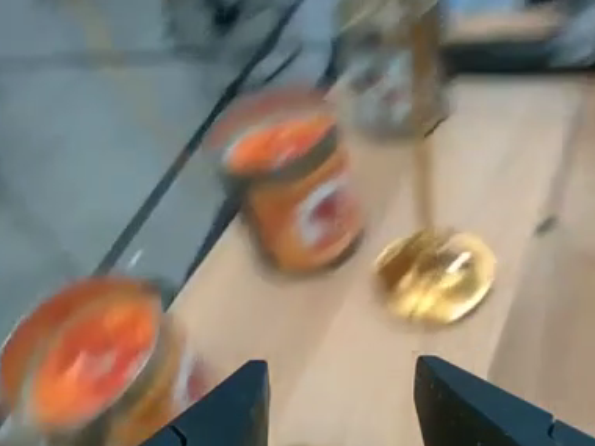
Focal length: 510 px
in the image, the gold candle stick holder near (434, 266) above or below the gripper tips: Above
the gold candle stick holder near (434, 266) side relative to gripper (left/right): Right
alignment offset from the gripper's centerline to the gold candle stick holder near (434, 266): Right by 2.6in, down by 1.1in
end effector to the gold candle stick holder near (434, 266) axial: 6.6in
